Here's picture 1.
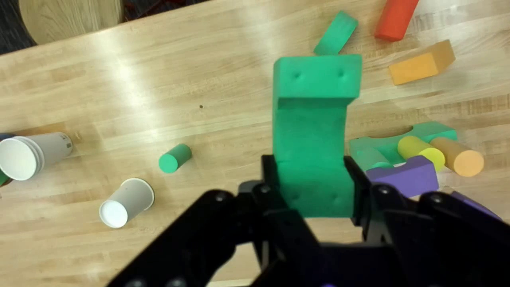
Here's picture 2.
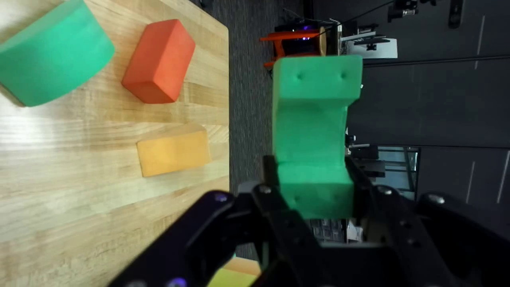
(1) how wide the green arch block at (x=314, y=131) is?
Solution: The green arch block at (x=314, y=131) is approximately 3.8 cm in width.
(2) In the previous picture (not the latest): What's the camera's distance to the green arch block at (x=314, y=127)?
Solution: The camera is separated from the green arch block at (x=314, y=127) by 15.1 cm.
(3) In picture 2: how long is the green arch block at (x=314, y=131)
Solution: At full length, the green arch block at (x=314, y=131) measures close to 7.9 cm.
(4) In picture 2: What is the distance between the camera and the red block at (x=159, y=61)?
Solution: The photo places the red block at (x=159, y=61) at a depth of 25.8 cm.
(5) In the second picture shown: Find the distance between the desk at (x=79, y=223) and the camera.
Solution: In camera coordinates, the desk at (x=79, y=223) has a depth of 23.1 cm.
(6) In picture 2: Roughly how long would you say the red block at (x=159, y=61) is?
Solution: The actual length of the red block at (x=159, y=61) is close to 8.5 cm.
